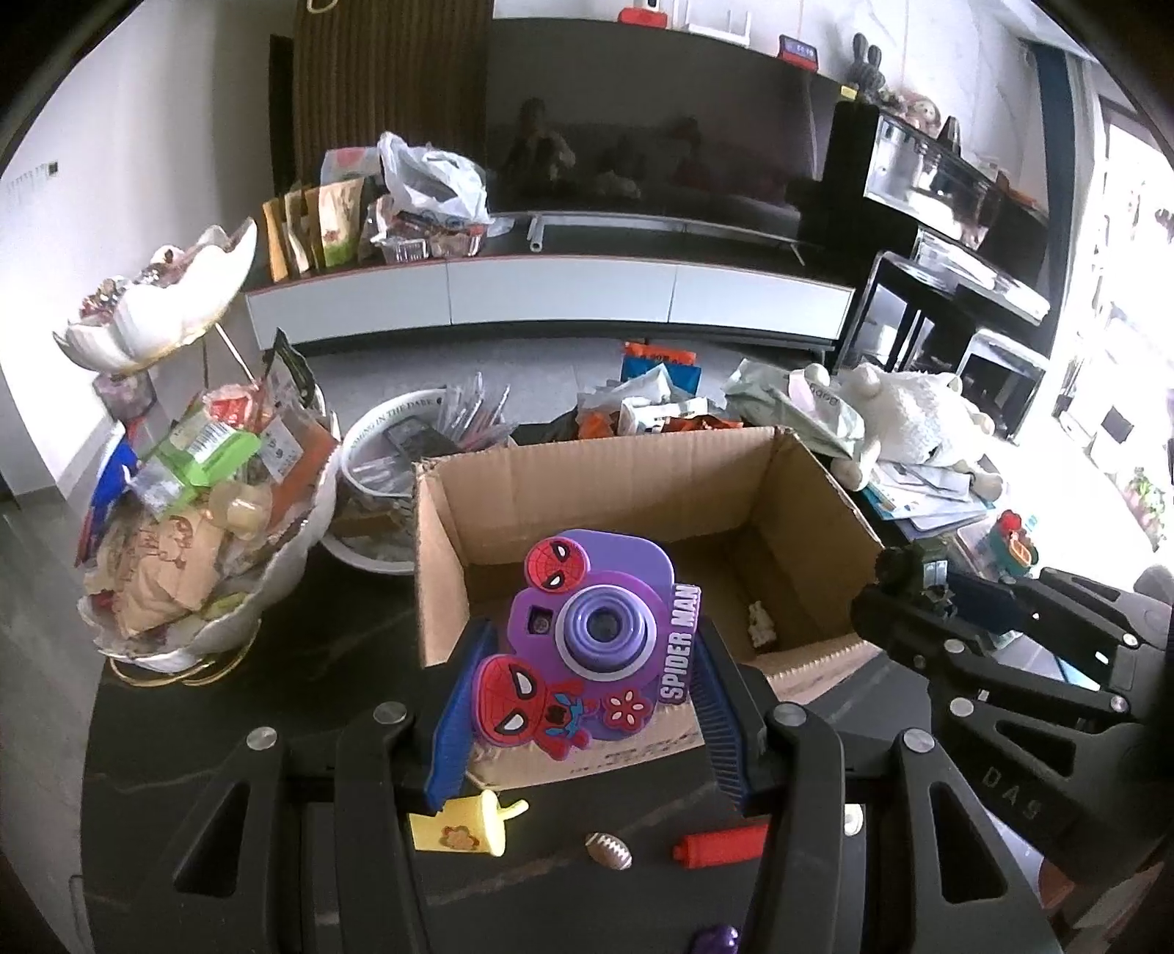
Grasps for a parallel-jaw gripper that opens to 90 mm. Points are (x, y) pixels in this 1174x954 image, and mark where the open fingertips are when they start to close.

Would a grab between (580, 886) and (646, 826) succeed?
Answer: Yes

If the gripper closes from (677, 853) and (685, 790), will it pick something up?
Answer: No

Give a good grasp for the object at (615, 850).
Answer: [[583, 870], [632, 832]]

